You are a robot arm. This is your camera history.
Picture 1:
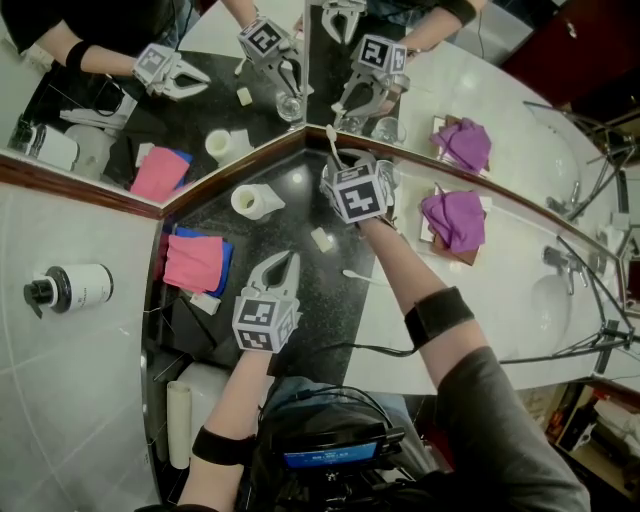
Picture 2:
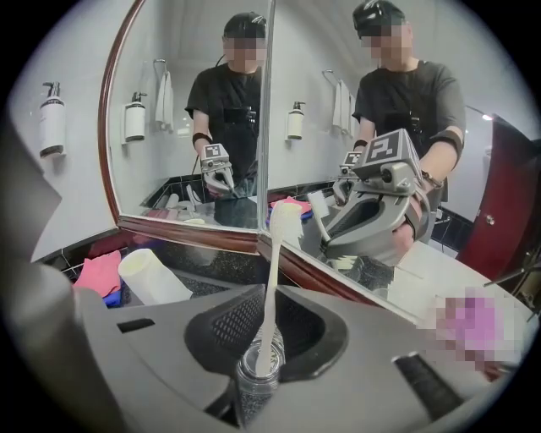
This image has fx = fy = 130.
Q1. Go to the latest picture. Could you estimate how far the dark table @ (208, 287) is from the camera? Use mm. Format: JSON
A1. {"result_mm": 224}

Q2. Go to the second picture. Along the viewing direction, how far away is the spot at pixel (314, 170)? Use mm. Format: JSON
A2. {"result_mm": 779}

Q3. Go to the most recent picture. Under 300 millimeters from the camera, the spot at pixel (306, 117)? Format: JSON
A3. {"result": false}

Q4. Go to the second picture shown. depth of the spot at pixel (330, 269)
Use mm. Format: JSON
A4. {"result_mm": 116}

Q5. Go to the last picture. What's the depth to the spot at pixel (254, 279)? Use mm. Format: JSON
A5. {"result_mm": 215}

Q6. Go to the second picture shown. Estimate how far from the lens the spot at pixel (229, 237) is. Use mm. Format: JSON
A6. {"result_mm": 180}

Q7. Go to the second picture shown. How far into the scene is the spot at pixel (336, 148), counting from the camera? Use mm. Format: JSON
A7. {"result_mm": 890}

